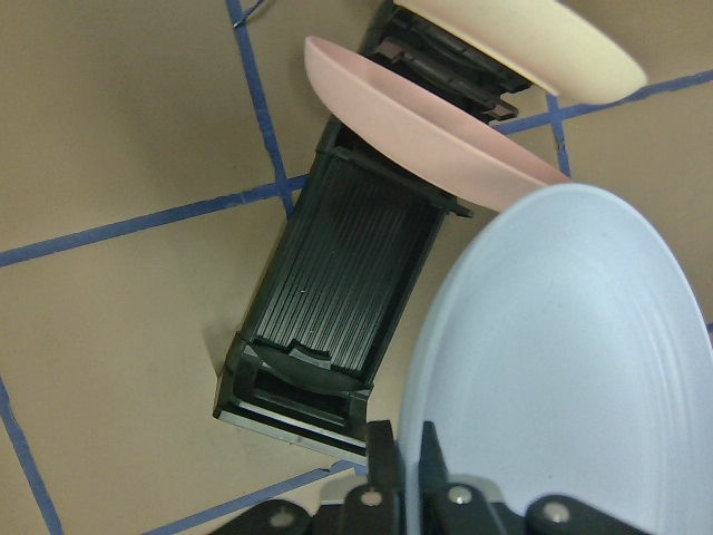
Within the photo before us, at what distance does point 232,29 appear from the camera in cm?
40.4

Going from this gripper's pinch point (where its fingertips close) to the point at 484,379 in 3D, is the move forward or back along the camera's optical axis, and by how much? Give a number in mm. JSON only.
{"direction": "forward", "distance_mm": 30}

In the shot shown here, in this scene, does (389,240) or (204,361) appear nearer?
(389,240)

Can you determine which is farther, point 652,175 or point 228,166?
point 652,175

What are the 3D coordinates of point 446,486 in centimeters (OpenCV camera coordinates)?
(1.9, 5.0, 11.7)

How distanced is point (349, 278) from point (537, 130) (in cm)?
23.6

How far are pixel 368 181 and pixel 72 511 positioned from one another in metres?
0.361

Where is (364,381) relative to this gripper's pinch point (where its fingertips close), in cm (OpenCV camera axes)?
(-0.9, 3.2, 24.5)

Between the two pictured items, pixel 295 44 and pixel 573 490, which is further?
pixel 295 44

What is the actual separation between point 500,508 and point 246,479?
382mm

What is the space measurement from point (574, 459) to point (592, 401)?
0.026 m

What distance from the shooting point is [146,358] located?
1.379 ft

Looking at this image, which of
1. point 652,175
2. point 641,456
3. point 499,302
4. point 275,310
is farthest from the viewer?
point 652,175

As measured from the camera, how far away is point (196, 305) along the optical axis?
1.380 feet

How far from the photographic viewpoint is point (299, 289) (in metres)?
0.387

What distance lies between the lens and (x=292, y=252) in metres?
0.384

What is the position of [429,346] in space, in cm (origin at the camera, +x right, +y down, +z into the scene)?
(2.0, 2.3, 14.9)

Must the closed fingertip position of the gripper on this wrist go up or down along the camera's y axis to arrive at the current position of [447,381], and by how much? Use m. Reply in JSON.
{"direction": "up", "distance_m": 0.019}

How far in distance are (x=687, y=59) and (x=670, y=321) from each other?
40.7 centimetres

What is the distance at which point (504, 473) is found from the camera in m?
0.191

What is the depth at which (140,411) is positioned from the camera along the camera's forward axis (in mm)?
425

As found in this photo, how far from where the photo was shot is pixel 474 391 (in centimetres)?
18.7

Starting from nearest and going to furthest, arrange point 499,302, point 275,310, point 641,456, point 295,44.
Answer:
point 499,302
point 641,456
point 275,310
point 295,44

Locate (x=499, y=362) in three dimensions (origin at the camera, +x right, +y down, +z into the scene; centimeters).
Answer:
(5.2, 3.7, 19.5)

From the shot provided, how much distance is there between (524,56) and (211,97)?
24.4cm

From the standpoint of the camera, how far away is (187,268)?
418mm

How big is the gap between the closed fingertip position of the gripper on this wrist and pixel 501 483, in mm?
54
